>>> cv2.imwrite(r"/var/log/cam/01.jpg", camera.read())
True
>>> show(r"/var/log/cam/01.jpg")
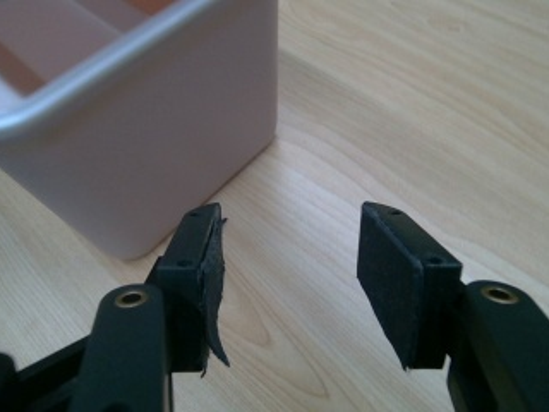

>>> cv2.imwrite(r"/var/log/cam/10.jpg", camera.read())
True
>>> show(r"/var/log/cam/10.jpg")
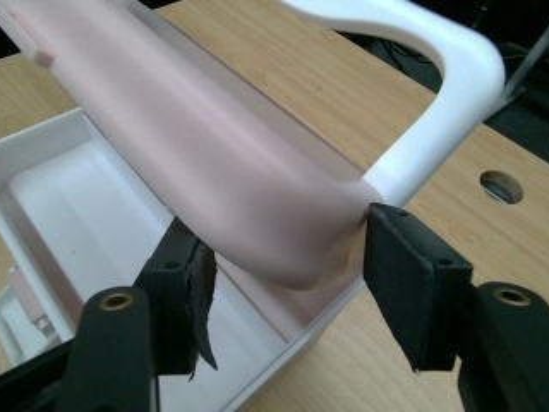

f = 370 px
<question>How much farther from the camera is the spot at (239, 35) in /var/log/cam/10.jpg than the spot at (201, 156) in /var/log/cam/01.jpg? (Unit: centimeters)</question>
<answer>36</answer>
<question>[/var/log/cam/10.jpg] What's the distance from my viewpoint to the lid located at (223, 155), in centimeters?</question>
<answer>9</answer>
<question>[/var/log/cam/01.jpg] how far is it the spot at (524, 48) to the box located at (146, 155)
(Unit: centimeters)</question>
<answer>32</answer>
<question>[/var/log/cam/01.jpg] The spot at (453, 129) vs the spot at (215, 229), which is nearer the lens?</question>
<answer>spot at (215, 229)</answer>
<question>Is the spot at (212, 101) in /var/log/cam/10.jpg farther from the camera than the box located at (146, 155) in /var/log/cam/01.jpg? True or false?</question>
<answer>false</answer>
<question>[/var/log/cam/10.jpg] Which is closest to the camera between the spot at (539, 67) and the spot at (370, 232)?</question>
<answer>spot at (370, 232)</answer>
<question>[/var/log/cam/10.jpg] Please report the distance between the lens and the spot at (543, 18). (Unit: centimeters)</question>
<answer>171</answer>
